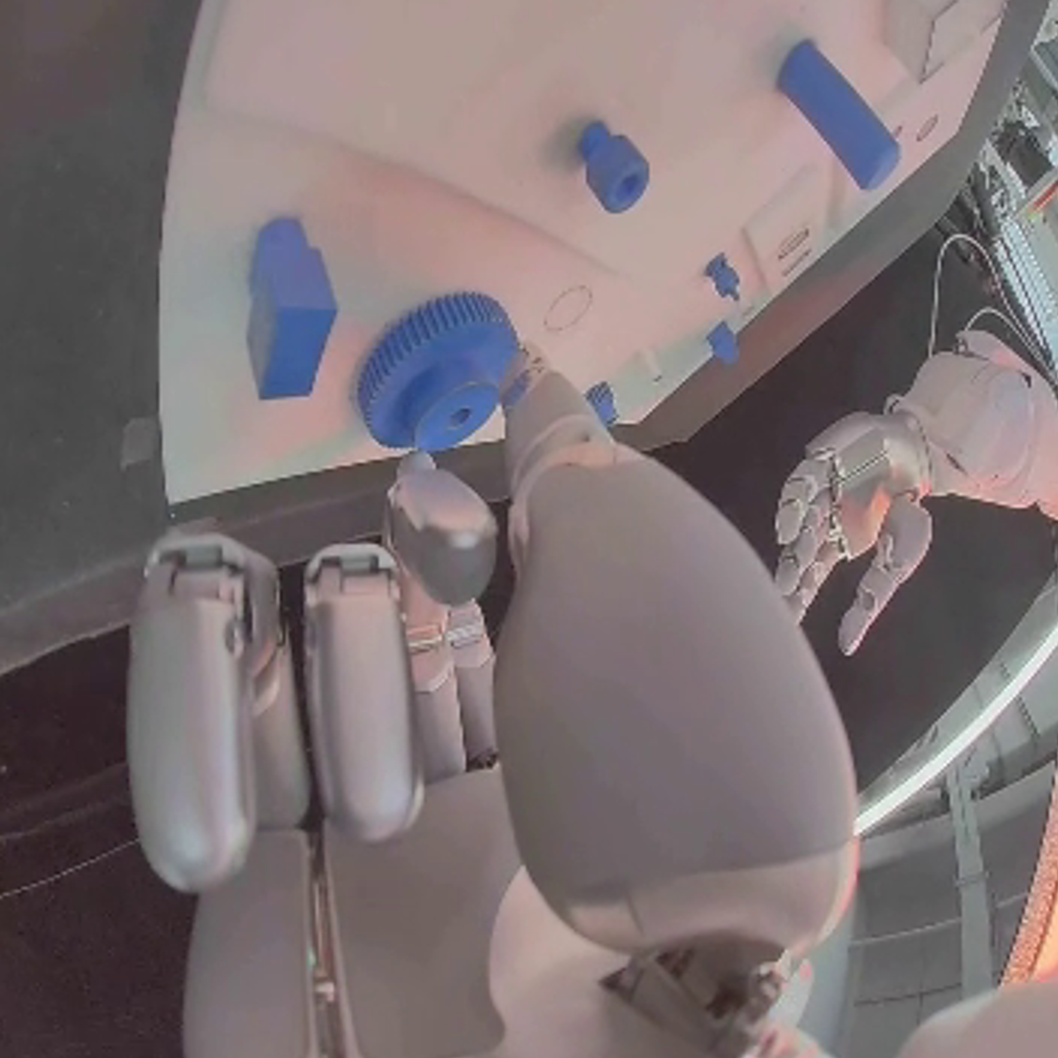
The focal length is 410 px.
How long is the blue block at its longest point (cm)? approximately 3.3 cm
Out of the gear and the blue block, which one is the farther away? the gear
